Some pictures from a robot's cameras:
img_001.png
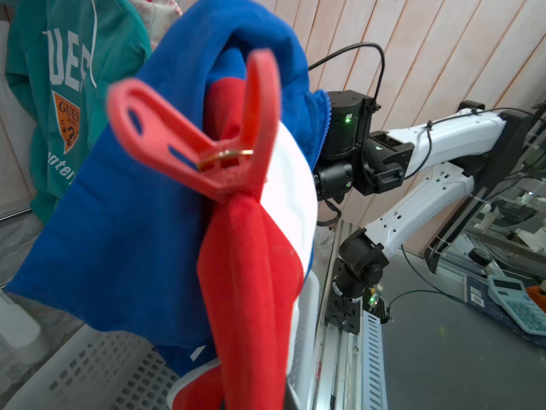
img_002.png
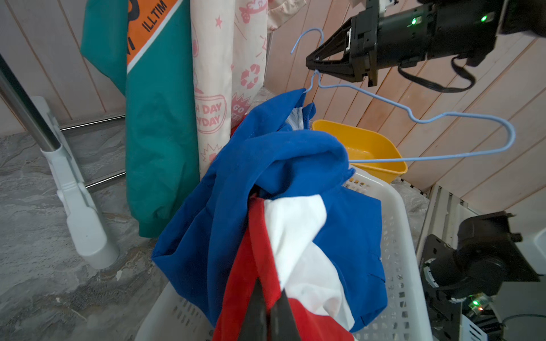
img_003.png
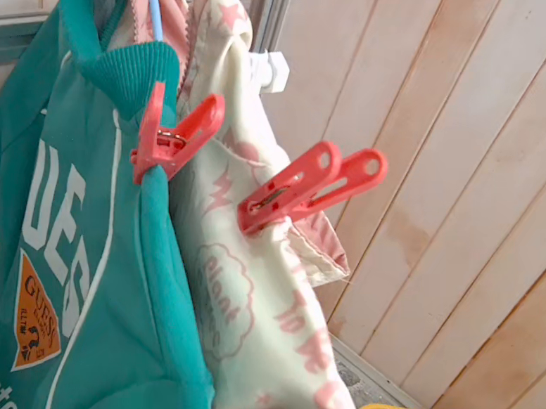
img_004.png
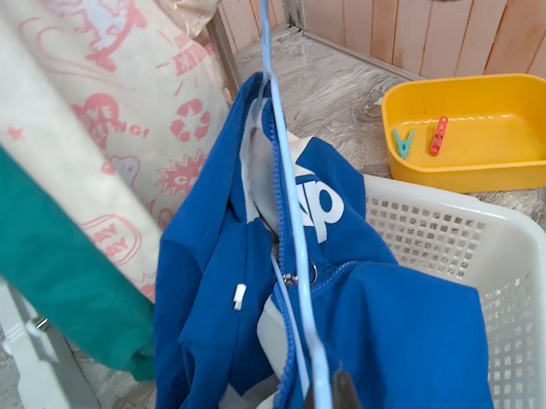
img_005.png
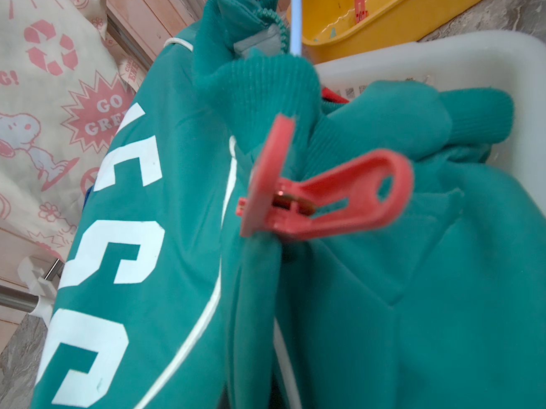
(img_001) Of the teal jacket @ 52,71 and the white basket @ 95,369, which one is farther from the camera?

the teal jacket

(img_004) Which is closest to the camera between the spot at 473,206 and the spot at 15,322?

the spot at 473,206

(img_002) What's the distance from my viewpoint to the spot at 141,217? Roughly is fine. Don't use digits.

twenty-three centimetres

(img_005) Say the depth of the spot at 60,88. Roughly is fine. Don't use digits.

eighteen centimetres

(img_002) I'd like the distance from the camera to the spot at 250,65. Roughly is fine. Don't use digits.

twenty-one centimetres

